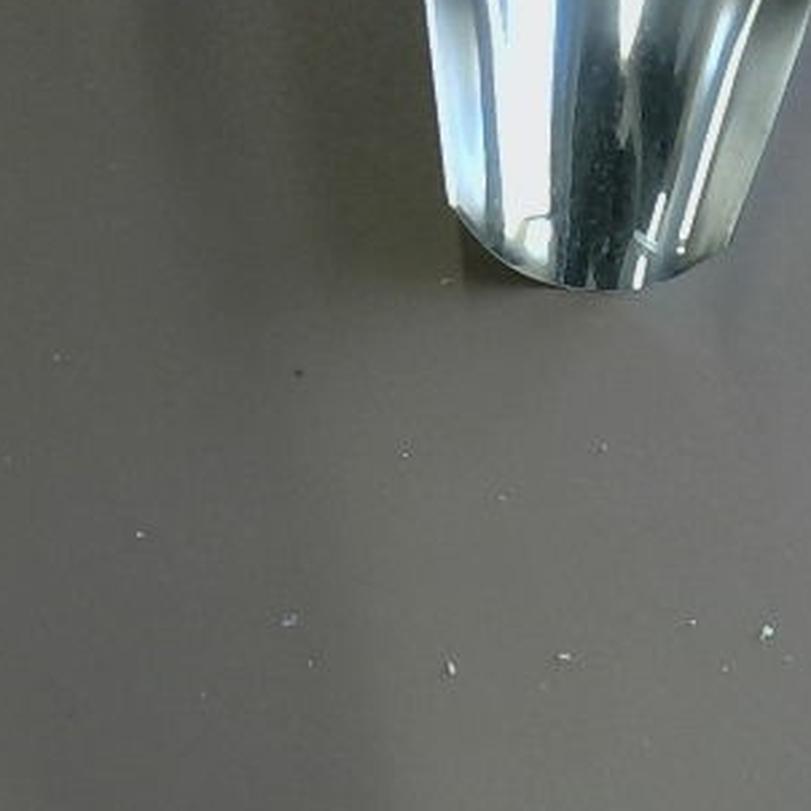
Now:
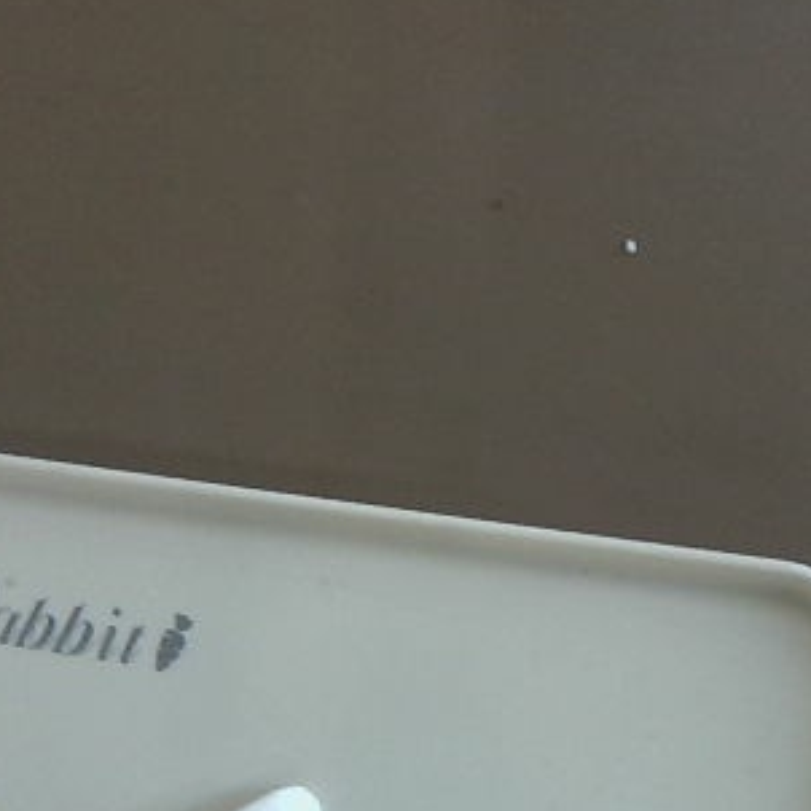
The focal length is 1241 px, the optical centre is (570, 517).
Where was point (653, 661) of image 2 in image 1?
out of view
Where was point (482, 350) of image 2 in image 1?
out of view
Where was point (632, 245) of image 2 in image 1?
out of view
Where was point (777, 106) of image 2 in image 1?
out of view
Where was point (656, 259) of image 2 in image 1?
out of view
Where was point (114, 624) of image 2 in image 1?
out of view
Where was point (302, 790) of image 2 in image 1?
out of view
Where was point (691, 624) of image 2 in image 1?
out of view
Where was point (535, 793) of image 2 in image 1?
out of view
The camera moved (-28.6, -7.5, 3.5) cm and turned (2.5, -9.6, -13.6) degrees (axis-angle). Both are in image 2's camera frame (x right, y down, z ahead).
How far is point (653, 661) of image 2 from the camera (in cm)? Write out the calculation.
Same point in image 1: out of view, so can't triangulate
Depth by eye: about 32.4 cm
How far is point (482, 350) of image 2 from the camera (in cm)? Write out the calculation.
Same point in image 1: out of view, so can't triangulate
Depth by eye: about 33.2 cm
